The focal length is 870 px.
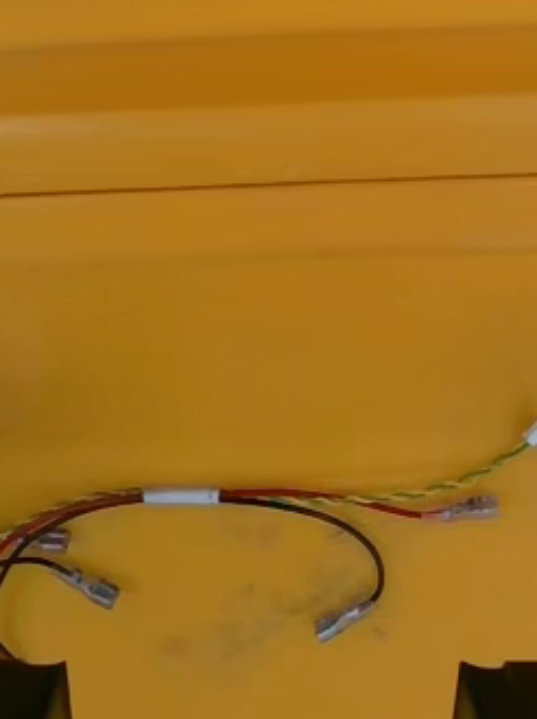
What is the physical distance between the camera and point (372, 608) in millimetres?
288

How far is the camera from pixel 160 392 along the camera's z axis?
25.4 centimetres

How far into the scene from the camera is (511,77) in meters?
0.166

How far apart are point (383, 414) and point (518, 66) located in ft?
0.372

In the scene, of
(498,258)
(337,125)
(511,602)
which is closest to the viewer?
(337,125)

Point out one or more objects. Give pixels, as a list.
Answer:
- red-and-yellow cable [197,499]

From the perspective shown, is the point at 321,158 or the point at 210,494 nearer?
the point at 321,158

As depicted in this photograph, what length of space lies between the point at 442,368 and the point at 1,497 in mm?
141

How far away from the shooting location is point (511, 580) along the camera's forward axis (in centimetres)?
28.3

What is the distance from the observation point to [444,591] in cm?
28.5

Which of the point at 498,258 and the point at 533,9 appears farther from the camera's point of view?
the point at 498,258

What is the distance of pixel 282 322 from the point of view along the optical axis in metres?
0.243

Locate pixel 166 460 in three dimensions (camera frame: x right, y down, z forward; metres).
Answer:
(-0.031, 0.030, 0.265)

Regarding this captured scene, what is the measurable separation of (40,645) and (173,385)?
112 millimetres

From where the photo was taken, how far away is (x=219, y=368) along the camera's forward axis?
0.250 meters

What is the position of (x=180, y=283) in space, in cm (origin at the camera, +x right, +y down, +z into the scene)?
(-2.5, -2.1, 23.9)

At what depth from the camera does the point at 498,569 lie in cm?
28.1

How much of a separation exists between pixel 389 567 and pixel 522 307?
0.096m
